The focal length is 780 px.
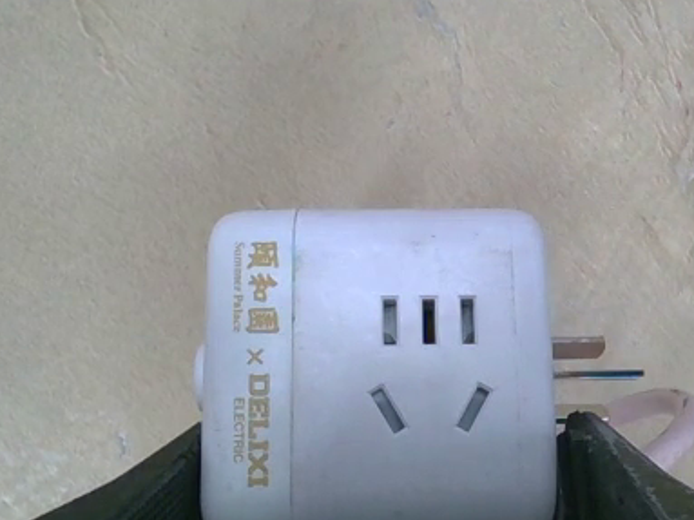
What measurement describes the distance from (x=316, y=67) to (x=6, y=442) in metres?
0.131

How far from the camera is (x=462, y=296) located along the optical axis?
0.124 meters

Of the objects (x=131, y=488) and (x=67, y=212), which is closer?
(x=131, y=488)

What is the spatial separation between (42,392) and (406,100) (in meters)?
0.129

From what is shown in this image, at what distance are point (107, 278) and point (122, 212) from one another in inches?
0.71

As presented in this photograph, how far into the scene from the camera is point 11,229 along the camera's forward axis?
0.214m

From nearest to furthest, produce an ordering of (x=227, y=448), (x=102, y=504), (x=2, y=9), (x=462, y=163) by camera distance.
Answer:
1. (x=102, y=504)
2. (x=227, y=448)
3. (x=2, y=9)
4. (x=462, y=163)

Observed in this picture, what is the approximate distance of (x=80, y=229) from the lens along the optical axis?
217 millimetres

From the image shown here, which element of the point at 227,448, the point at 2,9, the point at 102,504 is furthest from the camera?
the point at 2,9

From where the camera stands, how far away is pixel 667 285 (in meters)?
0.251

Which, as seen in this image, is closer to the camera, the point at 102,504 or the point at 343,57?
the point at 102,504

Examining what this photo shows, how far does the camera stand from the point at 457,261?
125 mm

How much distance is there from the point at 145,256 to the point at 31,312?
0.032 m

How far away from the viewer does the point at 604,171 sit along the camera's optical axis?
246 mm

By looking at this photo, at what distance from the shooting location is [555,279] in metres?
0.243

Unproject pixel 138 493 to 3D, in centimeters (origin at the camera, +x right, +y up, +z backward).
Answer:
(-2.6, -3.0, -10.3)

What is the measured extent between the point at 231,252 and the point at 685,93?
0.621 ft

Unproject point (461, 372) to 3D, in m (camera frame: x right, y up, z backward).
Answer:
(0.018, -0.018, -0.121)

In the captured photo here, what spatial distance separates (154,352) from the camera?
0.723 ft

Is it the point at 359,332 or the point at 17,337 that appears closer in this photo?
the point at 359,332

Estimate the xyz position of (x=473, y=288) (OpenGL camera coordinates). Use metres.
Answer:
(0.021, -0.005, -0.124)

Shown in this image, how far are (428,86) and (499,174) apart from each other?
34 millimetres

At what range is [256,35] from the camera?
0.225 metres
